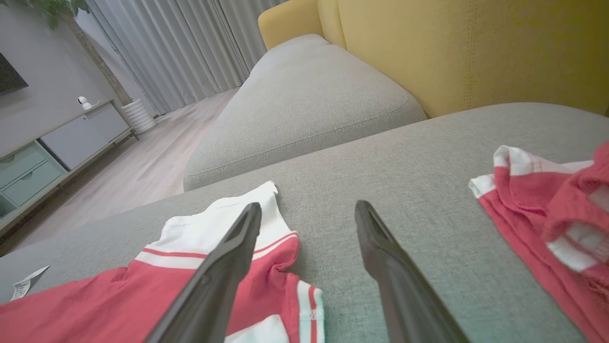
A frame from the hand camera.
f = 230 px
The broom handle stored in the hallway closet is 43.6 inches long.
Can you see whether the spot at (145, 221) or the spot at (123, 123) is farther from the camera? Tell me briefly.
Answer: The spot at (123, 123), by depth.
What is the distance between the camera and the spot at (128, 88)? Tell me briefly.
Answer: Close to 3028 mm.
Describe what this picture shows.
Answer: A gripper's two dark fingers point toward red and white cloth items lying on a grey sofa with a yellow back, in a room with curtains and a low cabinet.
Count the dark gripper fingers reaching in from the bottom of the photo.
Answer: Two
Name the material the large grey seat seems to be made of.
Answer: Woven fabric
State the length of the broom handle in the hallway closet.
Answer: The broom handle is 43.6 inches long.
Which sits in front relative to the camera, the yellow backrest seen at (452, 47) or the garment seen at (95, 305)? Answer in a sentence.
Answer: The garment is in front.
